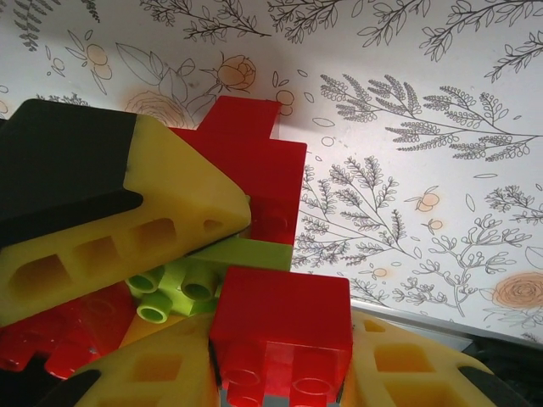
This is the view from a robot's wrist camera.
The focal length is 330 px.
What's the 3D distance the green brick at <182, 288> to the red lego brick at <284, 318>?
The 3D distance between the green brick at <182, 288> and the red lego brick at <284, 318> comes to 30 mm.
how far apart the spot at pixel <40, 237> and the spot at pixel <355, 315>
The distance from the spot at pixel <40, 237> to the spot at pixel <355, 315> is 73 mm.
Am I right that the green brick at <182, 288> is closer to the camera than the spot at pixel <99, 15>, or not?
Yes
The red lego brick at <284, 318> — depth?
The red lego brick at <284, 318> appears at a camera distance of 77 mm.
